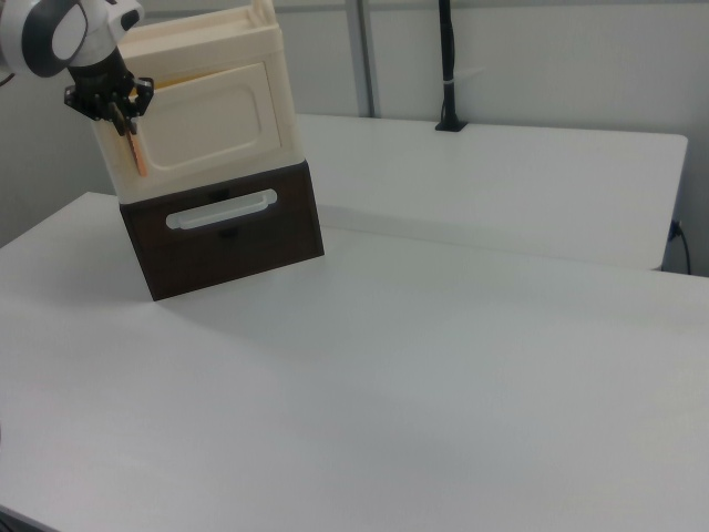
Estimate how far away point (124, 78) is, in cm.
97.1
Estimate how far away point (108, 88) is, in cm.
95.0
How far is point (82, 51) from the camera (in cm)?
87.6
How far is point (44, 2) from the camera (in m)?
0.76
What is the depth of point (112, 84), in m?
0.95
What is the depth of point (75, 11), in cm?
78.8
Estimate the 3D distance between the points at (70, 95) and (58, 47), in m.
0.23
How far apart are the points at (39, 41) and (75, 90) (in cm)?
23.7
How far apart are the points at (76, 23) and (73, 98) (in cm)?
22.3
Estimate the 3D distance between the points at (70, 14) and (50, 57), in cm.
5.5
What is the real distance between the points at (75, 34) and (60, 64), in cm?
4.1
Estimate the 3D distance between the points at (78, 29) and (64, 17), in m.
0.03
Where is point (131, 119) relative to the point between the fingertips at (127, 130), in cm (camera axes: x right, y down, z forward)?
1.5, -1.1, -3.0
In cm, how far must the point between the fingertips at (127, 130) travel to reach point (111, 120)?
4.4
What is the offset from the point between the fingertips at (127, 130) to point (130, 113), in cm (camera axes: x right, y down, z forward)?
2.0, -1.6, -4.8
